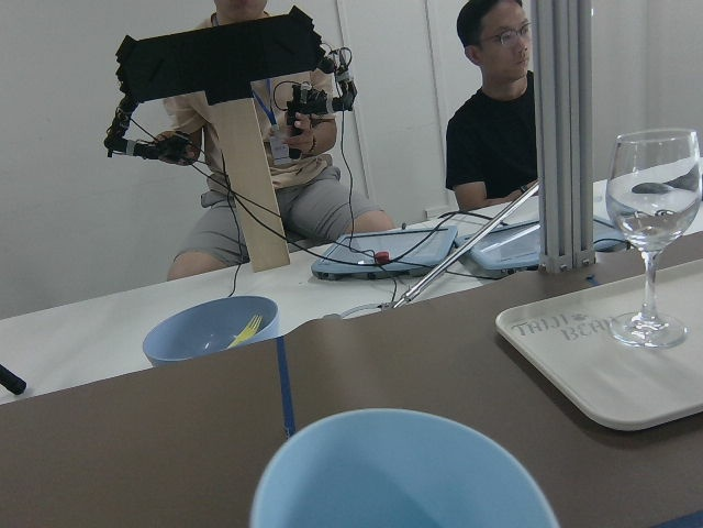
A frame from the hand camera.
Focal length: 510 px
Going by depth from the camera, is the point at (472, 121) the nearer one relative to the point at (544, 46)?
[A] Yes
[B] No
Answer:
B
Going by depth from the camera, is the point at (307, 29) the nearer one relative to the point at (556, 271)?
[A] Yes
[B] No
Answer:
B
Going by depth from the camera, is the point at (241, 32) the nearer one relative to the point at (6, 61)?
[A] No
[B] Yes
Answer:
B
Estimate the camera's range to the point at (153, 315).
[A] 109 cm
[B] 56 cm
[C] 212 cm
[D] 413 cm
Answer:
A
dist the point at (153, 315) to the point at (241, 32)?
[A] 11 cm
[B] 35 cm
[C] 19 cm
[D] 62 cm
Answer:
D
